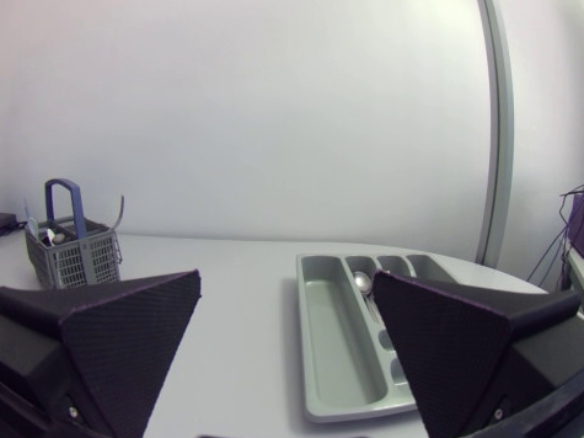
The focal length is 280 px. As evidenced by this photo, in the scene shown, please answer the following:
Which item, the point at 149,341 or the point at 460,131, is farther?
the point at 460,131

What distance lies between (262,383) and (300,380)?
0.045m

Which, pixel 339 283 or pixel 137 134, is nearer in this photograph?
pixel 339 283

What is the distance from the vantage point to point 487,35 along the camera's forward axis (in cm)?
48.6

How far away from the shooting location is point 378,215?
0.821m

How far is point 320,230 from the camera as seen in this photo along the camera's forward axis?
2.705ft

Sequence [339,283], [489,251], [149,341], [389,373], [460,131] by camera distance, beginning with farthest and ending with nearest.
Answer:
[460,131] → [489,251] → [339,283] → [389,373] → [149,341]

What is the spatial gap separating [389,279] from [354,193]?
2.379 feet

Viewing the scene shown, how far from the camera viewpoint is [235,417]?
230mm

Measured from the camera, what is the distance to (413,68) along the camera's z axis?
717 millimetres

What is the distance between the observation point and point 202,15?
65.5 centimetres

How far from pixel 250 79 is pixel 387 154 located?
456 mm

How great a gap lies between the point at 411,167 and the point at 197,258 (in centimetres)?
66.0

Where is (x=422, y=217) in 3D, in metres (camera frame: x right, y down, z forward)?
(0.416, -0.003, 0.827)

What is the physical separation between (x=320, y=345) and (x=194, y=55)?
2.629 ft

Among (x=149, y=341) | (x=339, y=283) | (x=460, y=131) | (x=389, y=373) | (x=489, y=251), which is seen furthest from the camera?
(x=460, y=131)

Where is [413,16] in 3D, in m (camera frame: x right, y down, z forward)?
(0.401, -0.653, 0.671)

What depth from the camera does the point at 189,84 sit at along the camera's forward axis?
0.711 metres

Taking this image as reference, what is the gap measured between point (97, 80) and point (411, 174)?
1071mm

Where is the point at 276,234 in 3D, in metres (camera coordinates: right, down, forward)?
(-0.047, 0.045, 0.823)

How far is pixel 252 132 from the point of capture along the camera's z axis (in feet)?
2.474

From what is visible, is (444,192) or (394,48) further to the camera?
(444,192)

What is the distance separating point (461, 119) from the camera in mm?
757
